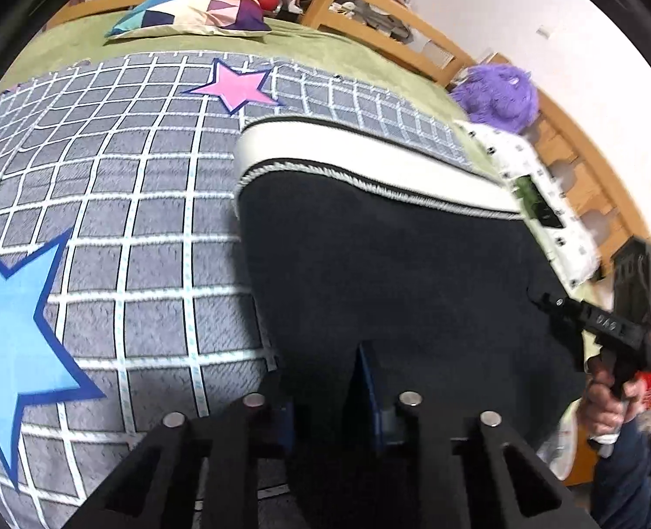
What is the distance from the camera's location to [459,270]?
0.175 m

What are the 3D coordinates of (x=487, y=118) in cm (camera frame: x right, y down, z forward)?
(62.8, -58.6, 80.0)

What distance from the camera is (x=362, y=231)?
0.153m

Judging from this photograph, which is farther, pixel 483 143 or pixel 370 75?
pixel 483 143

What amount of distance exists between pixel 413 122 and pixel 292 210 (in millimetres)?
380

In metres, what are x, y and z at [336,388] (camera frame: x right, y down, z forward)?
(0.005, 0.055, 0.110)

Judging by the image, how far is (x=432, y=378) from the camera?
134 mm

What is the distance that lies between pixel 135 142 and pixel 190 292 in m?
0.148

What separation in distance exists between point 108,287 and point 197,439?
0.109 metres

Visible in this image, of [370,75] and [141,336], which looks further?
[370,75]

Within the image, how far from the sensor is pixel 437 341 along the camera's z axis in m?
0.146

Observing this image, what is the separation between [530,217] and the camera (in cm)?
55.3

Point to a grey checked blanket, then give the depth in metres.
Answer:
(138, 186), 0.152 metres

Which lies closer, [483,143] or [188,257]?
[188,257]

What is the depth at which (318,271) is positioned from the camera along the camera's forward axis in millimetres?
133

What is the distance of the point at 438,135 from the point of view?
0.418m

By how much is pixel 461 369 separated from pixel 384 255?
8.7 cm

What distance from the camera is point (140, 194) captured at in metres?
0.150
